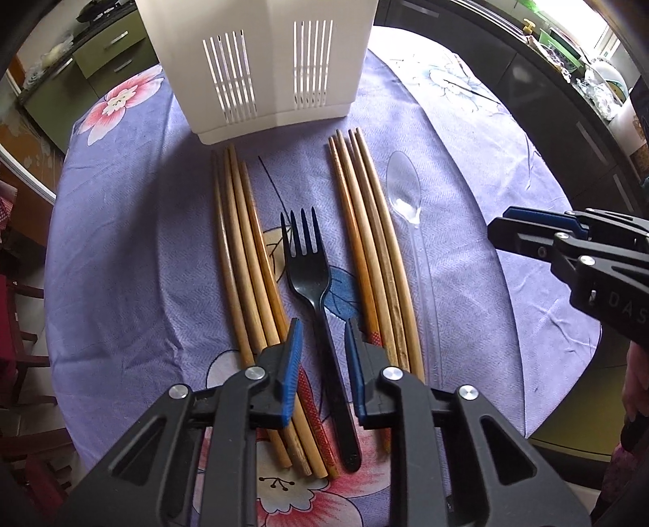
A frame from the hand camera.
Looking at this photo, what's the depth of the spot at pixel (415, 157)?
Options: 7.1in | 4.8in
7.1in
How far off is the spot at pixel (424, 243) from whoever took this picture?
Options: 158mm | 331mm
158mm
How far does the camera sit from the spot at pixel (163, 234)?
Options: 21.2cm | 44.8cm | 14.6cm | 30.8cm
14.6cm
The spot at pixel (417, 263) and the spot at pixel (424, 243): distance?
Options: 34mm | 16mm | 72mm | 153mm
16mm
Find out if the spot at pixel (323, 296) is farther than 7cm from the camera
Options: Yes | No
Yes
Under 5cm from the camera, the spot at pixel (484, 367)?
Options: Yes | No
No
